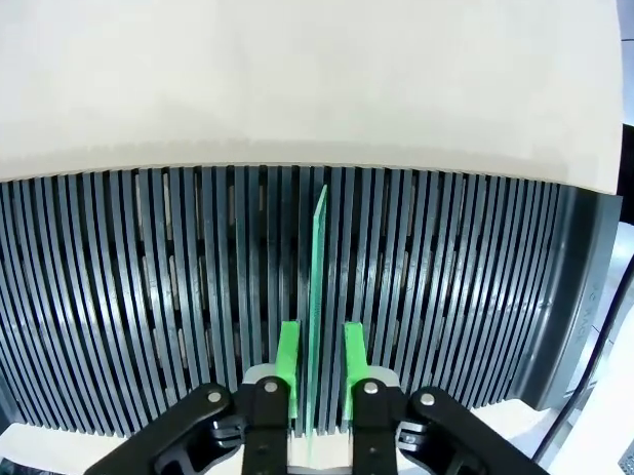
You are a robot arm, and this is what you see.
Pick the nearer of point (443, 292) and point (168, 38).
Point (168, 38).
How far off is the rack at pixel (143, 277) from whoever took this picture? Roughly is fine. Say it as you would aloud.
Eighteen centimetres.
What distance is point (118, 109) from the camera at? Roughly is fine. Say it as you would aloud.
Seventeen centimetres.
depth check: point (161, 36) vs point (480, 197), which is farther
Point (480, 197).
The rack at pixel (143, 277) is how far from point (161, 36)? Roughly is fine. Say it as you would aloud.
Thirteen centimetres.
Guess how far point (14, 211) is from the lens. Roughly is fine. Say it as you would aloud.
Sixteen centimetres.
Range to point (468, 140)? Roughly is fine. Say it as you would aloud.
Twenty-one centimetres.
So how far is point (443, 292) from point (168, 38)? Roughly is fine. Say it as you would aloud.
Twenty-one centimetres.
